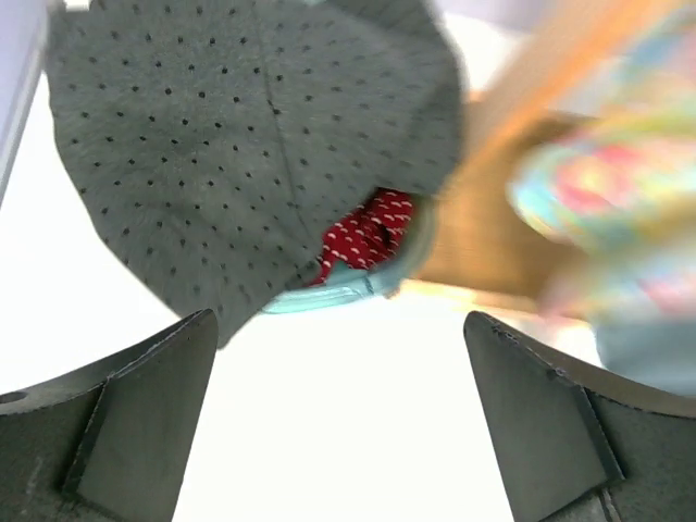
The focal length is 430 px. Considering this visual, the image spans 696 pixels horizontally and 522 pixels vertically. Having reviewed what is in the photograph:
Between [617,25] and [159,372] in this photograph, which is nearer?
[159,372]

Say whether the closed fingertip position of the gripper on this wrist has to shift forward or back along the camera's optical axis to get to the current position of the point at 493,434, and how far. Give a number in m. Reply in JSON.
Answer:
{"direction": "back", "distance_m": 0.024}

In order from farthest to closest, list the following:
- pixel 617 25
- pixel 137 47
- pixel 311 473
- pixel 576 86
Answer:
pixel 311 473 > pixel 137 47 > pixel 576 86 > pixel 617 25

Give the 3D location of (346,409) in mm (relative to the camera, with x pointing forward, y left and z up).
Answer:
(416, 3, -142)

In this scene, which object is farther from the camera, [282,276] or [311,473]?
[311,473]

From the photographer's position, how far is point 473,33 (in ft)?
1.776

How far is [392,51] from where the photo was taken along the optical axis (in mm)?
320

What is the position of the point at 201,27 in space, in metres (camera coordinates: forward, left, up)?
(0.284, 0.100, 0.161)

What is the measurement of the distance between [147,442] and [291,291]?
0.841 feet

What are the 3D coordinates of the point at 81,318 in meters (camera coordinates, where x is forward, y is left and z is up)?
(0.390, 0.250, -0.049)

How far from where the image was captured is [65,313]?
1.275 feet

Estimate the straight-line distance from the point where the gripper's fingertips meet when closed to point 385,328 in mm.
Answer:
297

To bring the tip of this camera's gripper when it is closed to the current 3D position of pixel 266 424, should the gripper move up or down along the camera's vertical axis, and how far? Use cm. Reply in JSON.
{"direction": "down", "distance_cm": 13.2}

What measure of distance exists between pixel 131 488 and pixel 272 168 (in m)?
0.246

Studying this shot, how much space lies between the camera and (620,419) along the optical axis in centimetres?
6.7

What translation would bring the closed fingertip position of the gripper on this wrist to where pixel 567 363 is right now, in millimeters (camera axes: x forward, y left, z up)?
(-53, -52, -3)

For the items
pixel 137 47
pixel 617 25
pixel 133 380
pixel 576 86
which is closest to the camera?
pixel 133 380

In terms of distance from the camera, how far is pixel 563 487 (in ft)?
0.277

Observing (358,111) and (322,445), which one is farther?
(322,445)

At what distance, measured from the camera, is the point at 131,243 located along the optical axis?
29.7cm

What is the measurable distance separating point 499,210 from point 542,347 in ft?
1.358

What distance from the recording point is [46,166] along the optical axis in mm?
415

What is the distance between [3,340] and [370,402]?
34.0 centimetres

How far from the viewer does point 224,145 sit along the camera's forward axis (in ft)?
0.985

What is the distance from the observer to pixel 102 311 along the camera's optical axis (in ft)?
1.295

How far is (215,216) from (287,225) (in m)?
0.057

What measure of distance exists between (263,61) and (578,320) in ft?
1.356
